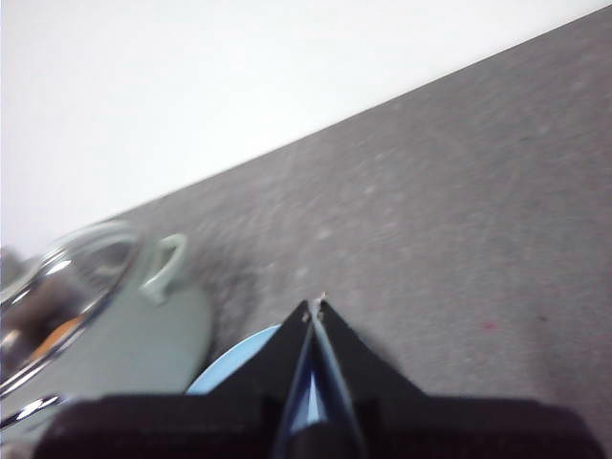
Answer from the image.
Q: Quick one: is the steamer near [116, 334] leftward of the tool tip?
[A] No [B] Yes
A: B
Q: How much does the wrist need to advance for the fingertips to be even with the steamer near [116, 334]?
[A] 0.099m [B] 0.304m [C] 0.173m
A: C
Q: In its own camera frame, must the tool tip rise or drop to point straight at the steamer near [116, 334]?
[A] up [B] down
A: B
